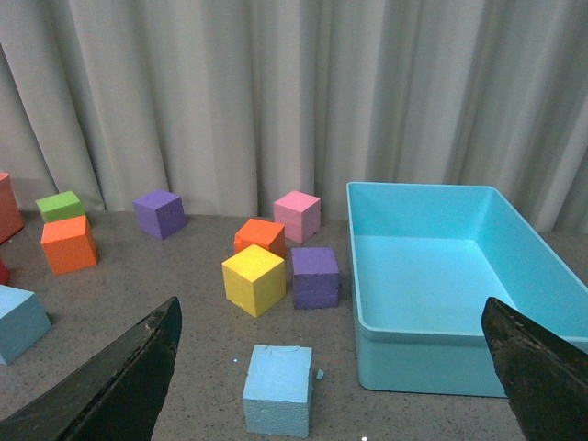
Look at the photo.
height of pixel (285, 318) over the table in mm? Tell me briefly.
Its height is 0 millimeters.
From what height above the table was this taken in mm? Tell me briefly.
It's 346 millimeters up.
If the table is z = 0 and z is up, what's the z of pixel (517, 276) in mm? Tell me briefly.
Its height is 36 millimeters.
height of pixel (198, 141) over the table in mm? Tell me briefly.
It's 151 millimeters up.
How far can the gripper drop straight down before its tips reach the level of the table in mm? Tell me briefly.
The tips are 277 millimeters up.
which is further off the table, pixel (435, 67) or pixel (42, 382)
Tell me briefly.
Pixel (435, 67) is higher.
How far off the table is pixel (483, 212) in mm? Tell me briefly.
Its height is 59 millimeters.
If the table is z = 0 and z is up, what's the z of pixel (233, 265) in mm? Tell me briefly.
It's 64 millimeters up.
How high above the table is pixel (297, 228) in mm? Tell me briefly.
It's 26 millimeters up.
